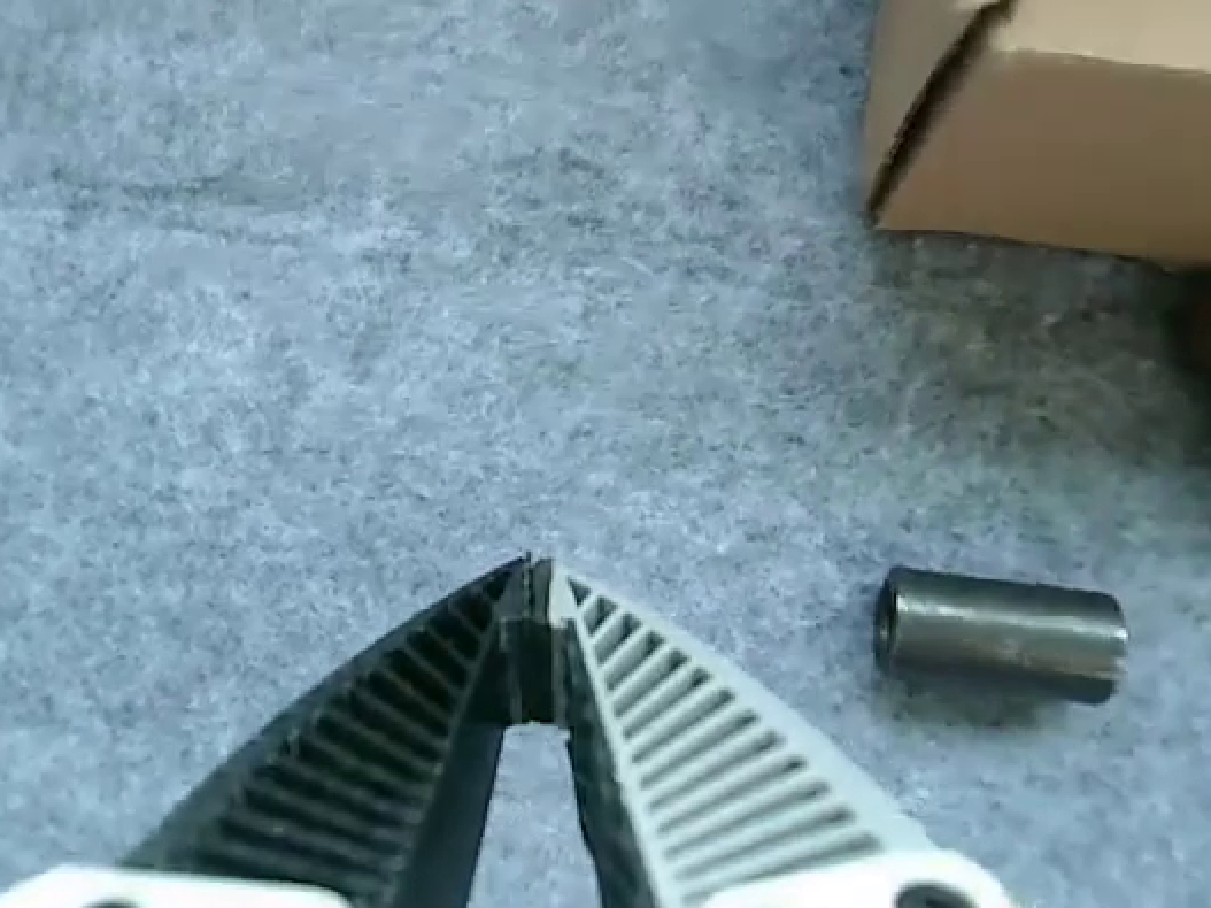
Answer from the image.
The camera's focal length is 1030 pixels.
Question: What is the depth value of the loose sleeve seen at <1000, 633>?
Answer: 155 mm.

